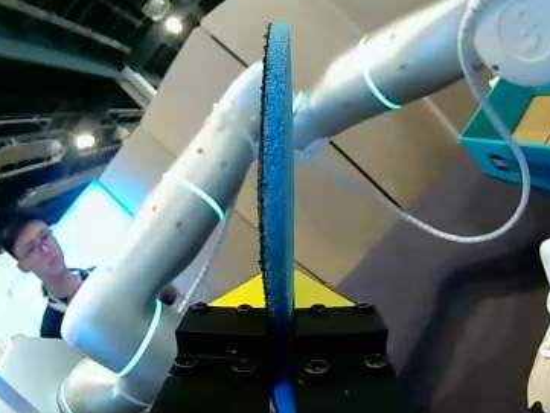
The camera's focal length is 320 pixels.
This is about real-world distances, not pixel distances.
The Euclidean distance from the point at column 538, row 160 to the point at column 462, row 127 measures 1.61 meters.
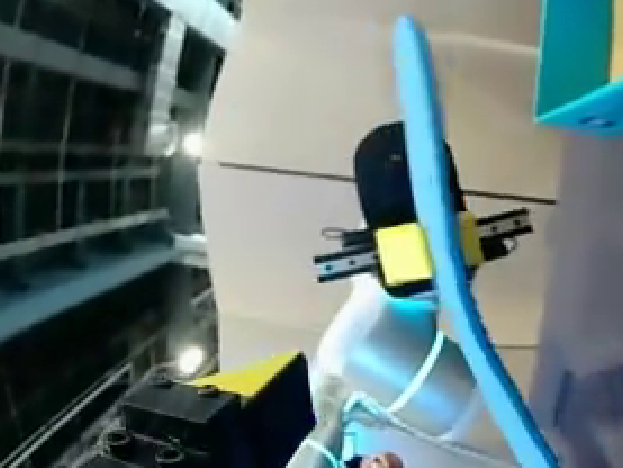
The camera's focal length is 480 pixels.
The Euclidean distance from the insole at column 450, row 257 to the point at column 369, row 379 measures 0.31 meters.
